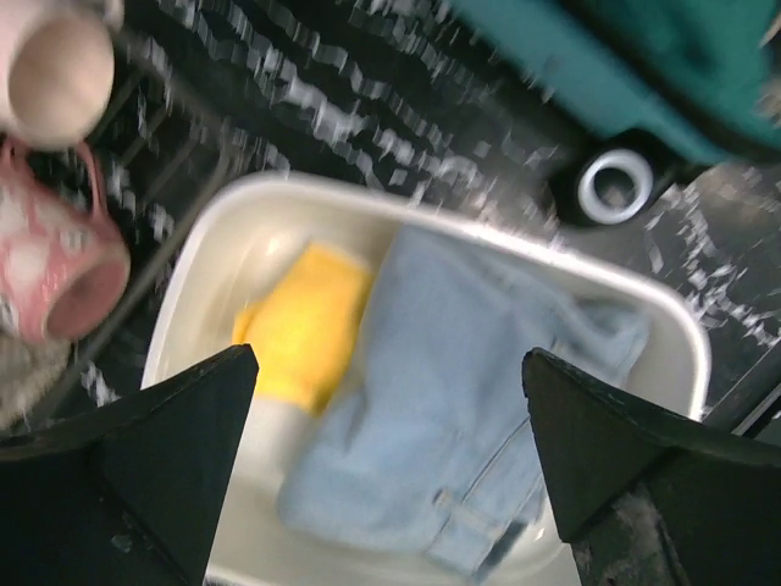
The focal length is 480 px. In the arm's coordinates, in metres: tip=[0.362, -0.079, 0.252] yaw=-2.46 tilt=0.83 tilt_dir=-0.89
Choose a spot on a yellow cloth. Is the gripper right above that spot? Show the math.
Yellow cloth: at (299, 330)
Spot straight below the gripper: (387, 316)
Error right in the image ≈ -0.063 m
Error up in the image ≈ -0.012 m
Image right, in the arm's axes = (cos(yaw), sin(yaw)) = (cos(-2.46), sin(-2.46)) = (-0.777, -0.630)
Image up, in the arm's axes = (-sin(yaw), cos(yaw)) = (0.630, -0.777)
Move = error right * image right + error up * image up = -0.063 * (-0.777, -0.630) + (-0.012) * (0.630, -0.777) = (0.041, 0.049) m
New position = tip + move = (0.362, -0.079) + (0.041, 0.049) = (0.403, -0.030) m
Length of the move = sqrt(0.041^2 + 0.049^2) = 0.064 m
Lined up (within 0.02 m)? 0.064 >= 0.02, so no
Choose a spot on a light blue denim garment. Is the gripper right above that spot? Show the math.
Light blue denim garment: at (419, 463)
Spot straight below the gripper: (387, 316)
Error right in the image ≈ 0.024 m
Error up in the image ≈ -0.106 m
Image right, in the arm's axes = (cos(yaw), sin(yaw)) = (cos(-2.46), sin(-2.46)) = (-0.777, -0.630)
Image up, in the arm's axes = (-sin(yaw), cos(yaw)) = (0.630, -0.777)
Move = error right * image right + error up * image up = 0.024 * (-0.777, -0.630) + (-0.106) * (0.630, -0.777) = (-0.085, 0.067) m
New position = tip + move = (0.362, -0.079) + (-0.085, 0.067) = (0.277, -0.012) m
Length of the move = sqrt((-0.085)^2 + 0.067^2) = 0.108 m
Lined up (within 0.02 m)? 0.108 >= 0.02, so no
